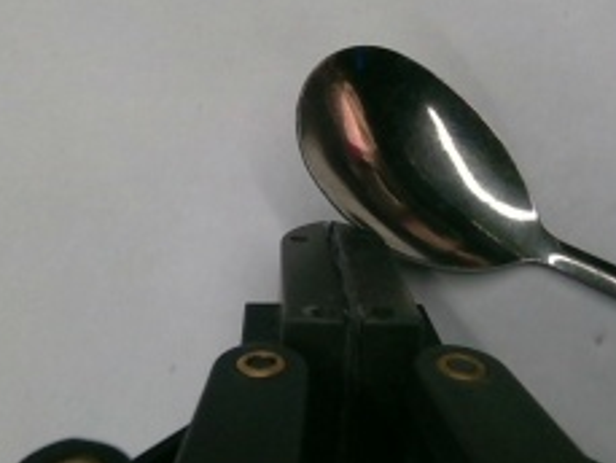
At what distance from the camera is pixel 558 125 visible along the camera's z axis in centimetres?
11.9

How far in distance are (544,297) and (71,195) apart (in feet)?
0.32

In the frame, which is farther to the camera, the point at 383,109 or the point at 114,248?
the point at 114,248

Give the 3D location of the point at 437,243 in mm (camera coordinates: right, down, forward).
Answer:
(19, 2, 90)

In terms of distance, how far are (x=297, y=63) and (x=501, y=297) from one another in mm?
65

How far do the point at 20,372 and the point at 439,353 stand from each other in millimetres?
84

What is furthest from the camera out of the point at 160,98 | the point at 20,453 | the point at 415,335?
the point at 160,98

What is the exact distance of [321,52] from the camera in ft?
0.42

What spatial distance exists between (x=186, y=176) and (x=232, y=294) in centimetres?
2.8

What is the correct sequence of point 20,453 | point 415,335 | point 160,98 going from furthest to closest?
point 160,98 → point 20,453 → point 415,335

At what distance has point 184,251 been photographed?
117 mm

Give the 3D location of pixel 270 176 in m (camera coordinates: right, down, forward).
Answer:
(-0.008, -0.011, 0.121)

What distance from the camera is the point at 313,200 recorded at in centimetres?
11.9

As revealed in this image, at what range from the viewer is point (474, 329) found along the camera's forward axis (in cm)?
10.8

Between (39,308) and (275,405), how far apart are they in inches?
2.91

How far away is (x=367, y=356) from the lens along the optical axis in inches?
2.94

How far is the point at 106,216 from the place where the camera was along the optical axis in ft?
0.40

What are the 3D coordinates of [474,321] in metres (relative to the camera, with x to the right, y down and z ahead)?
(0.030, 0.016, 0.108)

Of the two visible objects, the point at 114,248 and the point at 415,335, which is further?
the point at 114,248

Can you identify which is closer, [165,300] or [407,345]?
[407,345]

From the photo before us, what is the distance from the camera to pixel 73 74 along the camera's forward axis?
13.3cm

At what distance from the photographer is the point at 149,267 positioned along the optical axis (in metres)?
0.12

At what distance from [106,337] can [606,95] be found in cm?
11.1
